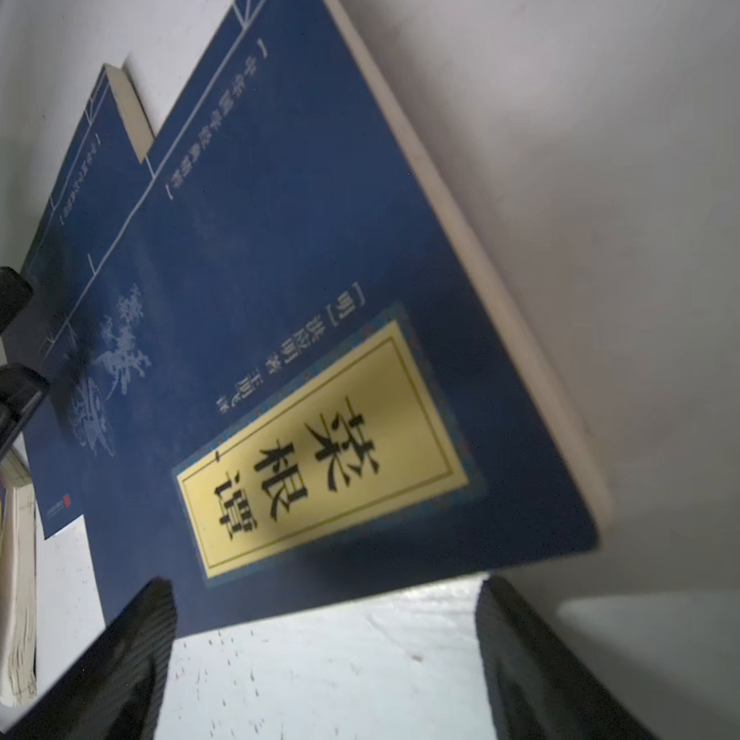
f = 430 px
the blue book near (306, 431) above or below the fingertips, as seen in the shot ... Above.
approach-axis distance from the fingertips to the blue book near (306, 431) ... 0.7 in.
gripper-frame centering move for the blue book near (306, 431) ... Left: 0.2 in / up: 1.2 in.
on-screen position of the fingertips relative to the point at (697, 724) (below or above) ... Above.
